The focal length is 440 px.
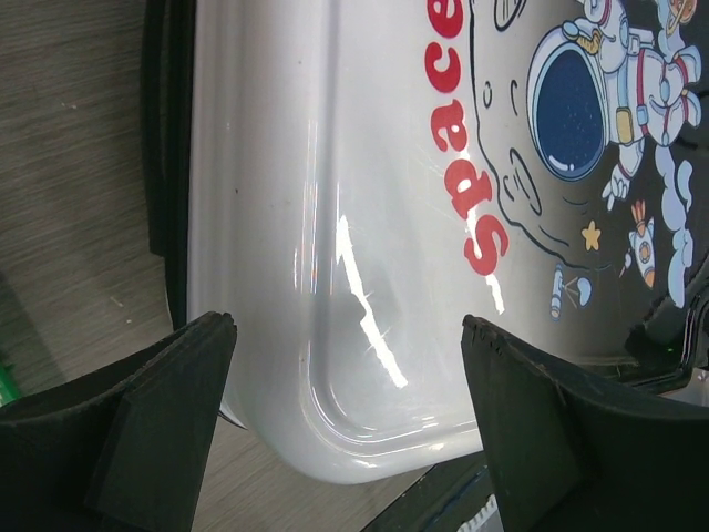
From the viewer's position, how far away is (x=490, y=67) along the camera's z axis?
0.200 metres

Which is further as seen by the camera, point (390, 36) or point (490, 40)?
point (490, 40)

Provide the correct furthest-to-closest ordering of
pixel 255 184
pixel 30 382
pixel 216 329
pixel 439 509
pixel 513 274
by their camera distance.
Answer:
1. pixel 439 509
2. pixel 30 382
3. pixel 513 274
4. pixel 255 184
5. pixel 216 329

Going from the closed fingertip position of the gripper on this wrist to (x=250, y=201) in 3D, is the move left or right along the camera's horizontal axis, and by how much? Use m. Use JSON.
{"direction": "left", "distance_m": 0.034}

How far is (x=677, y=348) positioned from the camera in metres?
0.315

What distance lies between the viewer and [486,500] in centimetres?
56.1

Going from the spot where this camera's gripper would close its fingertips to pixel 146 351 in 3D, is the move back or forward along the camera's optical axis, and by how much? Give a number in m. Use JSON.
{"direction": "back", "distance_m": 0.044}

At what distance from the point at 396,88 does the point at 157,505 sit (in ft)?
0.522

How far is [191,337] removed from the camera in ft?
0.382

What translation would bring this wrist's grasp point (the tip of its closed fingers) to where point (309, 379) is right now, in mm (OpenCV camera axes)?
(-14, 24, 16)

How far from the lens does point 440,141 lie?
0.616ft

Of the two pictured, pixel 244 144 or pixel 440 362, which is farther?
pixel 440 362

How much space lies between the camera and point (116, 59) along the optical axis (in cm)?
32.1

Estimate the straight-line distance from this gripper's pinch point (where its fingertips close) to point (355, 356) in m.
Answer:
0.030

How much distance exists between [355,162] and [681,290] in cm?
28.2

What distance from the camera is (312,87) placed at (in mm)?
157

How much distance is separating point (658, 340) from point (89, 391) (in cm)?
34.3

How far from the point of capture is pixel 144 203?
338 mm

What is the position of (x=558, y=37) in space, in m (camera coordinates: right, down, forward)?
(0.106, -0.121, 0.225)

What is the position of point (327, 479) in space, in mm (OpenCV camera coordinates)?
(-11, 85, 174)

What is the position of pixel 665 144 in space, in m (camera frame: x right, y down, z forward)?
(0.207, -0.083, 0.287)

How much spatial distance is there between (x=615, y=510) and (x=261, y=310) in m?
0.121

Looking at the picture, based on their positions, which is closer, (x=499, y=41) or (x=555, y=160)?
(x=499, y=41)

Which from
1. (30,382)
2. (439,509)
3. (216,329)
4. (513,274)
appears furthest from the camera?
(439,509)

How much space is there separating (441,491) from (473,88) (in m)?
0.479

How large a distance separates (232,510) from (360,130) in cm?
36.9

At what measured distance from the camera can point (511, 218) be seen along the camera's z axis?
0.214m
